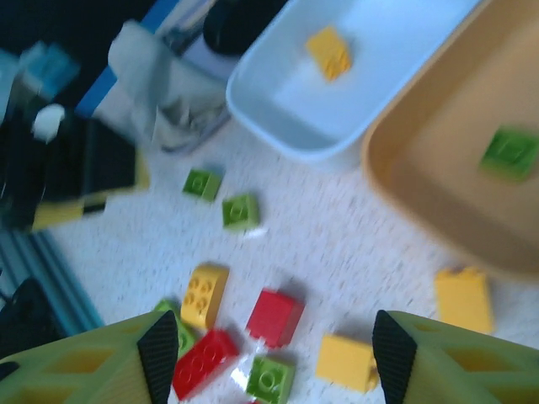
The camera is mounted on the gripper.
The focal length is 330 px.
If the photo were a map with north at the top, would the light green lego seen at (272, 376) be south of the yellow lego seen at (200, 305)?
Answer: Yes
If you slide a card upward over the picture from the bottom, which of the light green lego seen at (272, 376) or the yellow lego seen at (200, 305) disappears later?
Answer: The yellow lego
